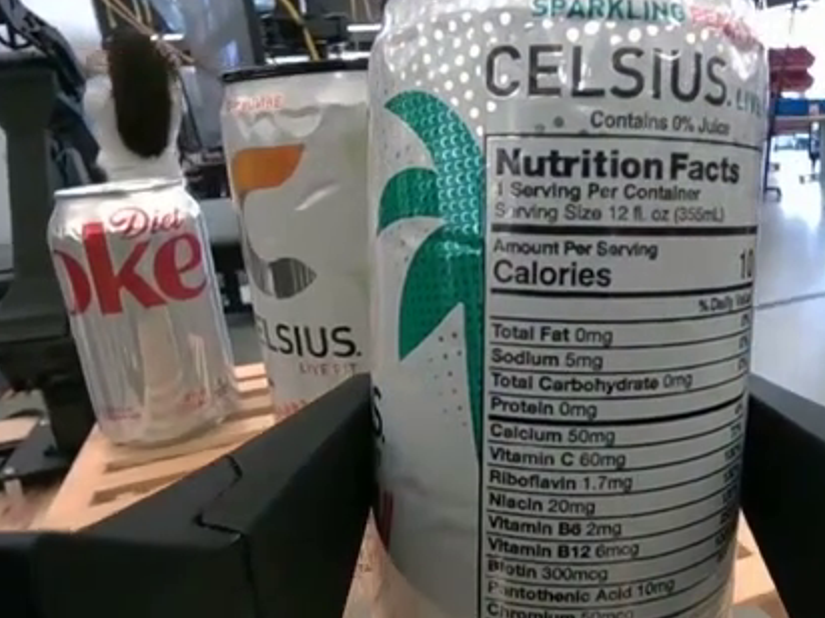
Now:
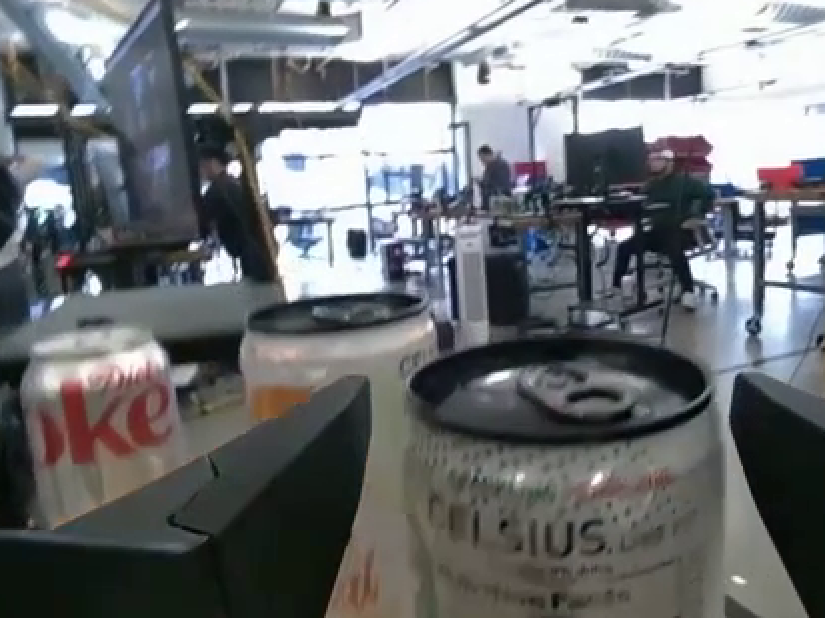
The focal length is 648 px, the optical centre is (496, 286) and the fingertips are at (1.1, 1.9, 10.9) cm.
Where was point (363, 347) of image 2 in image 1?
[356, 85]
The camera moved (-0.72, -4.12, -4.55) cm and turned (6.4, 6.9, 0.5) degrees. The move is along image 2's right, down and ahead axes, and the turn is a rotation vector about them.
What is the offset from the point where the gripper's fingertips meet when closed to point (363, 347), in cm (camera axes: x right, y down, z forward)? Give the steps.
In image 1: (356, 85)
Lens distortion: small
With the camera's turn undone = (356, 85) rotated by (-6.4, -6.9, -0.5) degrees = (275, 158)
Shift in y = 158 - 347 = -189 px
Pixels from centre = 158 - 286 = -128 px
Depth = (focal length × move down - pixels from centre × move ahead) / shift = (648 × (-4.12) - (-128) × (-4.55)) / (-189) = (-2669.76 - 582.4) / (-189) = -3252.16 / (-189) = 17.2 cm
Right of the camera = (x - centre x) × depth / focal length = (363 - 496) × 17.2 / 648 = -3.5 cm
Down from the camera = (y - centre y) × depth / focal length = (347 - 286) × 17.2 / 648 = 1.6 cm
Offset = (right, down, depth) - fingertips = (-3.5, 1.6, 17.2) - (1.1, 1.9, 10.9) = (-4.6, -0.3, 6.3) cm
Between the fingers? no
